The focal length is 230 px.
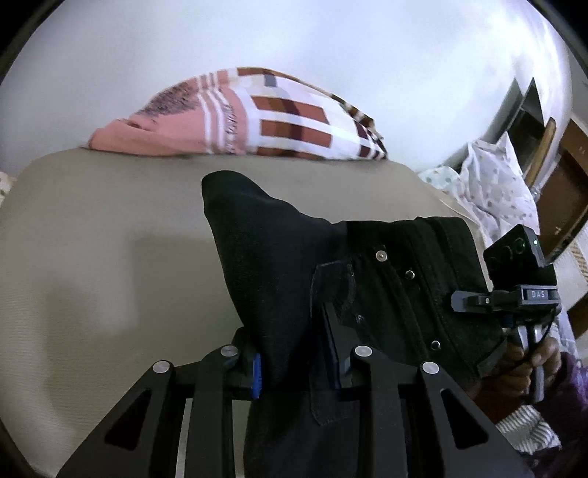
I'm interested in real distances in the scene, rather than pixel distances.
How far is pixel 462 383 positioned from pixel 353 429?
0.092 meters

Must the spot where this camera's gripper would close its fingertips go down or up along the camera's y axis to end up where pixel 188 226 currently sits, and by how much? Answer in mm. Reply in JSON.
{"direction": "up", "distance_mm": 69}

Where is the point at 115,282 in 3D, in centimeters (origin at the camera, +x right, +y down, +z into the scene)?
(-21.0, 3.6, 20.3)

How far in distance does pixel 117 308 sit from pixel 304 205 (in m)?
0.320

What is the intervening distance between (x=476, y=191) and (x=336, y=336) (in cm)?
149.7

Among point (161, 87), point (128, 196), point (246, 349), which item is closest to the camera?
point (246, 349)

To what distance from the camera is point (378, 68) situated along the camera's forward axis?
51.7cm

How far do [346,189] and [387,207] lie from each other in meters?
0.106

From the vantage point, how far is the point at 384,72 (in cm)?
53.3

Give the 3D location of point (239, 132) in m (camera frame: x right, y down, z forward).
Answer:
(-0.101, -0.211, 0.359)

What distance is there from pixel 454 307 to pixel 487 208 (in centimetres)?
136.7

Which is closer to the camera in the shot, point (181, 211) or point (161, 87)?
point (181, 211)

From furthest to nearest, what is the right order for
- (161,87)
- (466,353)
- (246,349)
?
1. (161,87)
2. (466,353)
3. (246,349)

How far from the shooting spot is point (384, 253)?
7.02 inches

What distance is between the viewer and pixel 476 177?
1.042m

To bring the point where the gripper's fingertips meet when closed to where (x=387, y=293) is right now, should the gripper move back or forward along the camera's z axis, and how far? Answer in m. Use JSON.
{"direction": "forward", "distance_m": 0.026}

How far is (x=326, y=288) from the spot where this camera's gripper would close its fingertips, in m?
0.029

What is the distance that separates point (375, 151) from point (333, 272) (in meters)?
0.558

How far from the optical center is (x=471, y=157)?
1.053 metres

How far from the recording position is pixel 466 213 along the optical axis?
0.925 m

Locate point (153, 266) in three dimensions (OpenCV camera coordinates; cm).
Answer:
(-17.0, 1.8, 23.5)

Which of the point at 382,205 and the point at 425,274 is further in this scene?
the point at 382,205

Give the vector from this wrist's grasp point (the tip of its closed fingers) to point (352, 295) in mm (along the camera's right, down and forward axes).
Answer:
(40, -4, 22)

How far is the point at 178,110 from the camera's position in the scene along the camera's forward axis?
33.1 cm

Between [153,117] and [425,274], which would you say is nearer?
[425,274]

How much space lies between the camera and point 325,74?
0.507 meters

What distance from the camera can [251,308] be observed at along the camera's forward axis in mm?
102
